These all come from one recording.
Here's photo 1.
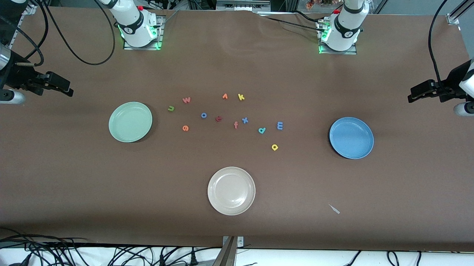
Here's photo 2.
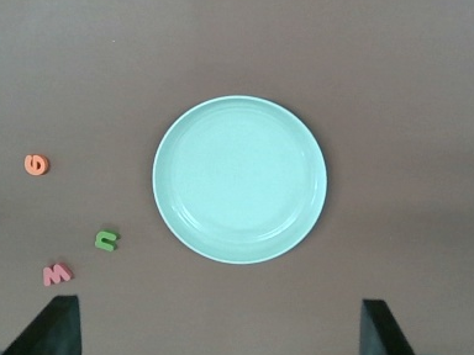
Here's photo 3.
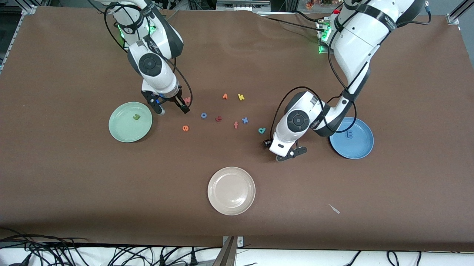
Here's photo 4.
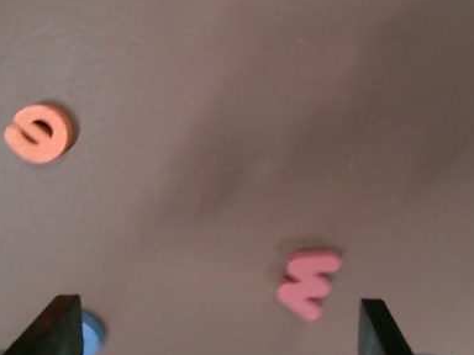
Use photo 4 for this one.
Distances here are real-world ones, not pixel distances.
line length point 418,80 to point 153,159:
12.9 cm
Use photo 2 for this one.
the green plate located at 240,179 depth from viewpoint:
56.7 cm
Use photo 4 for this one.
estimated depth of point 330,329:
25.3 cm
